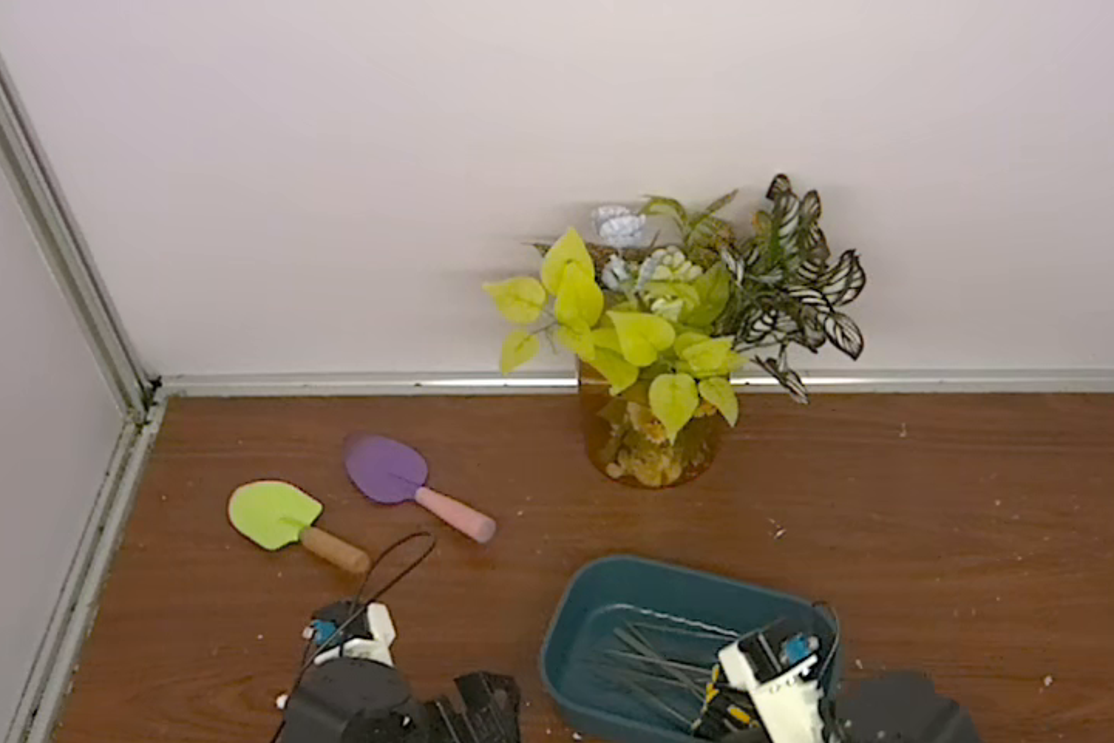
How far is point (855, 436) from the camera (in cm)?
121.0
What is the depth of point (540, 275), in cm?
99.4
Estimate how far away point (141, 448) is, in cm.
122.9
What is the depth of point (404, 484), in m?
1.154
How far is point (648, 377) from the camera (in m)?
0.984
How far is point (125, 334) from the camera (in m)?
1.219
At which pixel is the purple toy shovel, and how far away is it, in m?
(396, 476), 1.168 m
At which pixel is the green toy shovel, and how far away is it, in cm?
(278, 518), 112.6 cm
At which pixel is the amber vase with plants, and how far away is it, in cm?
(668, 303), 103.8 cm
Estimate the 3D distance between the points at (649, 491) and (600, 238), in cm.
28.6
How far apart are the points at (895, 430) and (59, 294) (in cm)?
88.0
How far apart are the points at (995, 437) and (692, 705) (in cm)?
48.2
